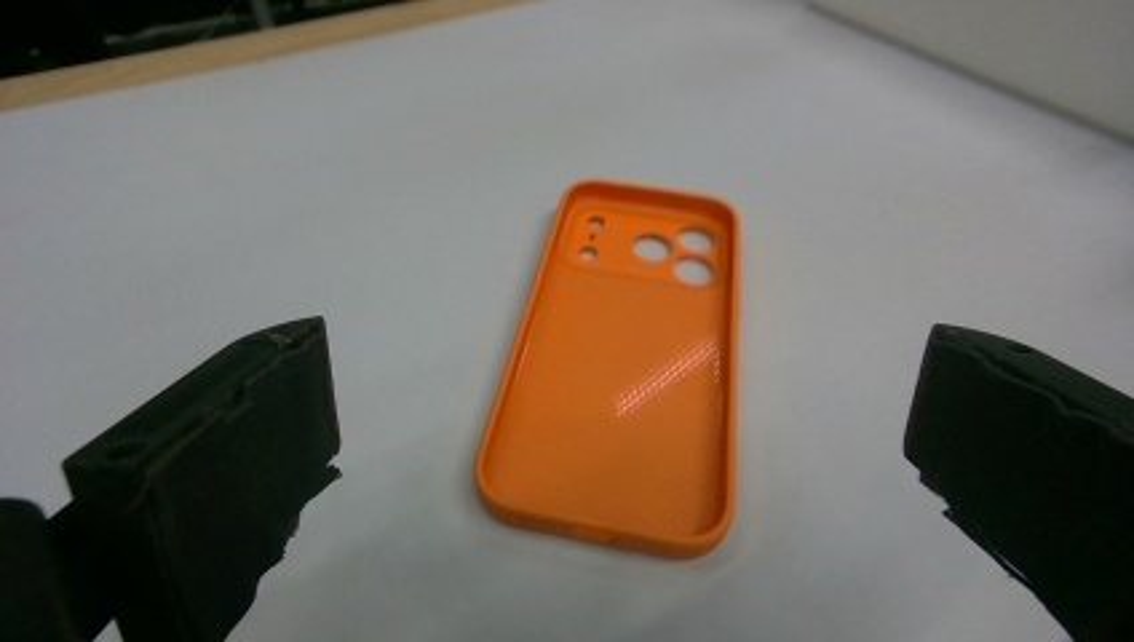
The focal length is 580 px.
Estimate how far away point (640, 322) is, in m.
0.22
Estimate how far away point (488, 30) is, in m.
0.39
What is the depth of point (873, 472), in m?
0.18
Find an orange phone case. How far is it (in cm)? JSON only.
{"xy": [608, 442], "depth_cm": 18.3}
